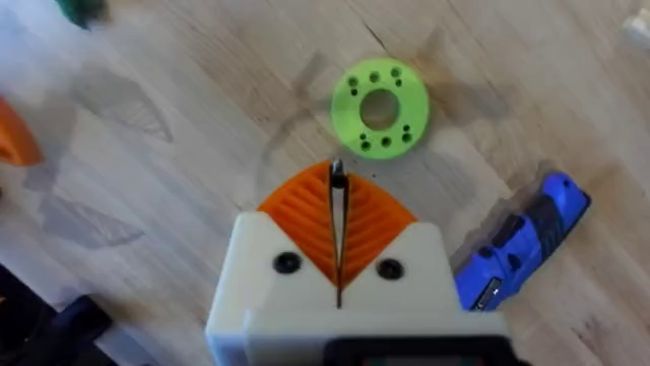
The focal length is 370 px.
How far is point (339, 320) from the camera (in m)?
0.105
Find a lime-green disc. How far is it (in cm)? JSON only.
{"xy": [380, 74], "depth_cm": 33.1}
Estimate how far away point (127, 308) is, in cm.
40.7
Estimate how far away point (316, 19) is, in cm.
34.1
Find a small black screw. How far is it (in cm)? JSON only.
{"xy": [287, 262], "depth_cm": 13.9}
